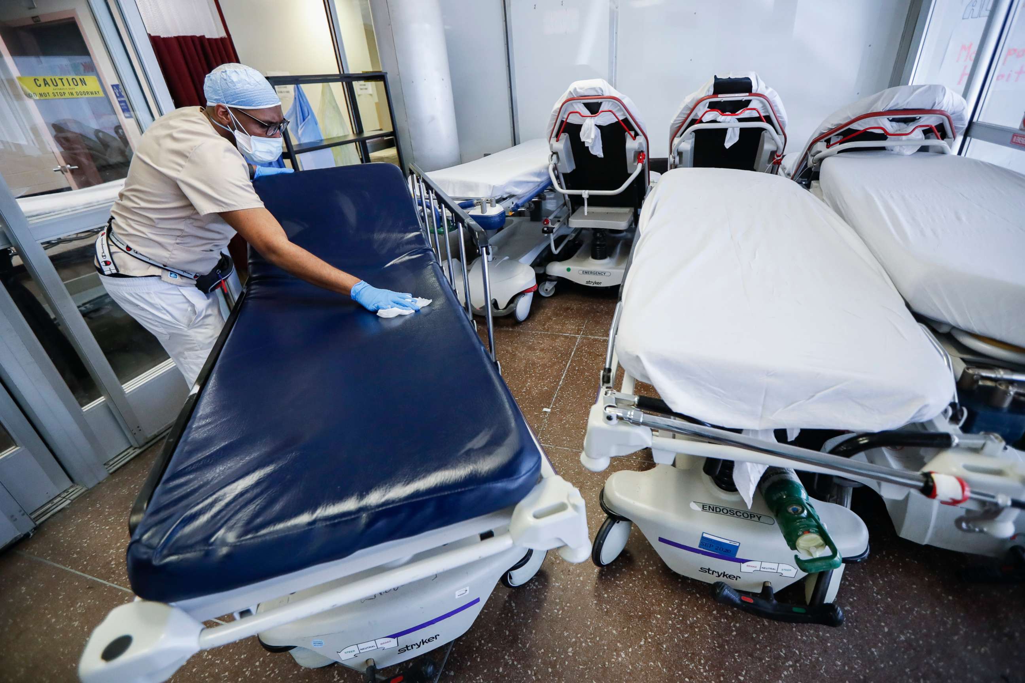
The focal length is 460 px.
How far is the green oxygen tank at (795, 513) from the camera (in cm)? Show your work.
Endpoints: (772, 467), (824, 571)
Real size: about 26.8 cm
Size in the image = sqrt((824 - 772)^2 + (571 - 467)^2) = 116 px
Distance from the camera = focal length * real size / size in the image = 460 * 26.8 / 116 = 106.3 cm
